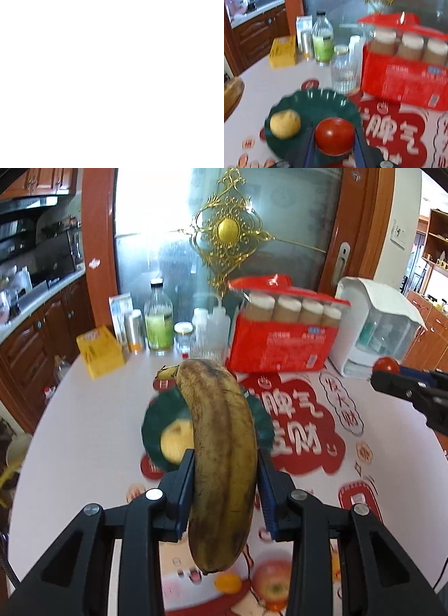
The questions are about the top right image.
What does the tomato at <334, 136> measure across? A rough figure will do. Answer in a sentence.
The true width of the tomato at <334, 136> is 3 cm.
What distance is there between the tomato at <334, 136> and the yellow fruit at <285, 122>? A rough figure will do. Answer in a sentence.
The tomato at <334, 136> and the yellow fruit at <285, 122> are 29 cm apart.
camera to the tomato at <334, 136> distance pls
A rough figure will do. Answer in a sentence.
The tomato at <334, 136> is at a depth of 11 cm.
